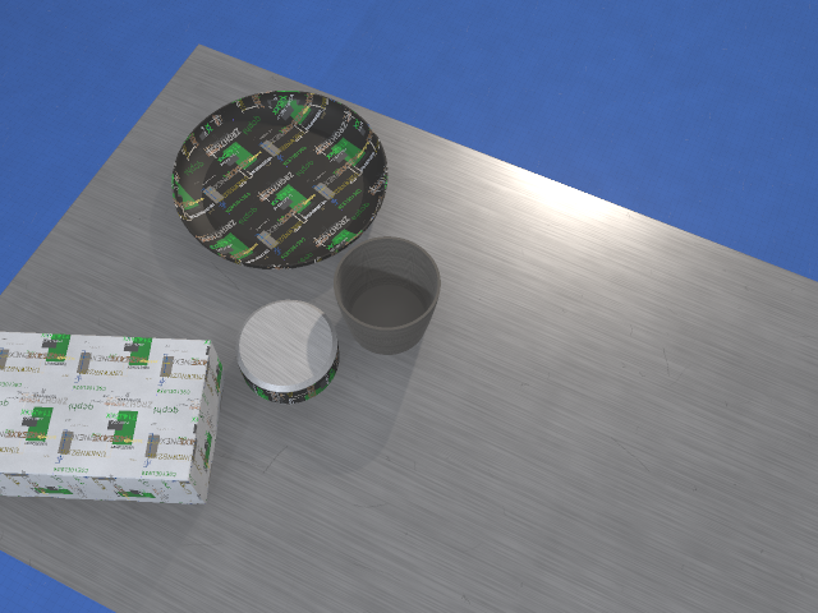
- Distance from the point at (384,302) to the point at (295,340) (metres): 0.096
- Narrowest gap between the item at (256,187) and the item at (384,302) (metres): 0.031
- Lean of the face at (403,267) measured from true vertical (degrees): 8
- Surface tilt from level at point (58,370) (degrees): 0
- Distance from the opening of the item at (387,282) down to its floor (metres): 0.065
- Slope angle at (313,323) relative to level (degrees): 0
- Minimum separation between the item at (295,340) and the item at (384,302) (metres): 0.010
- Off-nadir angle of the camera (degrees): 27
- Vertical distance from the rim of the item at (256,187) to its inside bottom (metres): 0.023
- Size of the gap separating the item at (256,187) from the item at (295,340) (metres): 0.036
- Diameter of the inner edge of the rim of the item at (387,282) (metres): 0.083
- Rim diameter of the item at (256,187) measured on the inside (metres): 0.197
